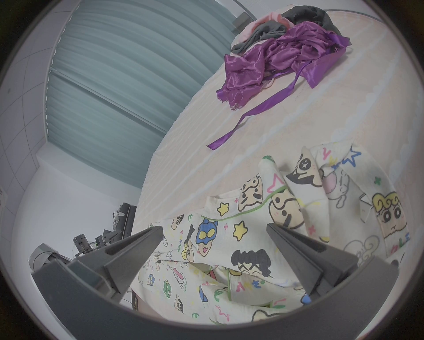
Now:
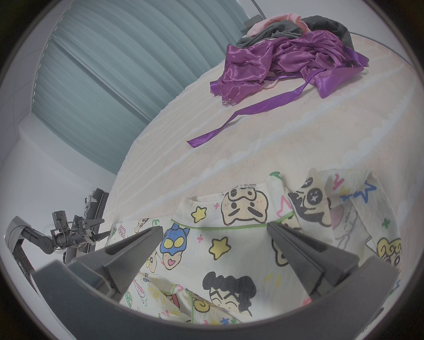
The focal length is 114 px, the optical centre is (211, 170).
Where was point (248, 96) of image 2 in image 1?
[252, 98]
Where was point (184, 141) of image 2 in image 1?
[203, 146]
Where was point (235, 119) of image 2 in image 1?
[244, 120]
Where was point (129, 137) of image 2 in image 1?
[147, 151]
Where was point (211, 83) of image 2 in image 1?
[217, 91]
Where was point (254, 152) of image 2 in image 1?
[262, 144]
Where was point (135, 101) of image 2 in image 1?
[148, 117]
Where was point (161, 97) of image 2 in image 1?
[171, 109]
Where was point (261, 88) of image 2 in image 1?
[261, 89]
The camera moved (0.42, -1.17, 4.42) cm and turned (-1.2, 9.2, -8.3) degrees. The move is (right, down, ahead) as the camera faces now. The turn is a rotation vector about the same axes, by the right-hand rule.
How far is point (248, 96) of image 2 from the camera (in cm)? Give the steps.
Match in image 1: (252, 98)
Lens distortion: too large to triangulate
Depth ≈ 21.6 cm
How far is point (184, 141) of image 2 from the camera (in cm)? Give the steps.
Match in image 1: (203, 146)
Lens distortion: small
Corrected for the turn = (203, 146) rotated by (1.2, -9.2, 8.3) degrees = (188, 141)
Shift in x = 188 - 184 = 4 px, too small to triangulate
Depth ≈ 28.4 cm
